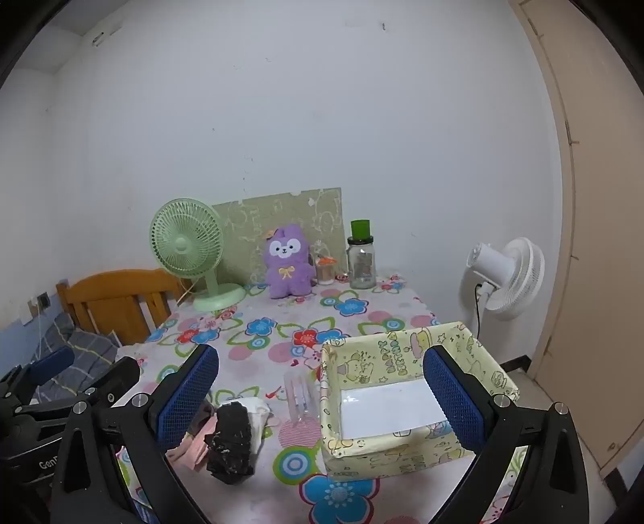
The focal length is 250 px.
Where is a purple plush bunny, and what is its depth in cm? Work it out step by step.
Pixel: (289, 271)
Endpoints: (265, 263), (308, 258)
Span in the image = √((308 - 265)² + (263 - 258)²) = 43 px
Actual span ≈ 12.5 cm
Distance from the camera = focal length × actual span / span in the image = 250 × 12.5 / 43 = 72.7 cm
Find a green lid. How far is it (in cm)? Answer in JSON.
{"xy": [361, 231], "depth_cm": 64.9}
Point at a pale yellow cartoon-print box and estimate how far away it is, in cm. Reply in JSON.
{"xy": [361, 361], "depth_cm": 31.2}
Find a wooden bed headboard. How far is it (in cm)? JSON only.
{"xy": [110, 295], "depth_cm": 79.7}
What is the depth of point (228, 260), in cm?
80.8
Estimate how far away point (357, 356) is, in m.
0.31
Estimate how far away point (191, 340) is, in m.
0.52
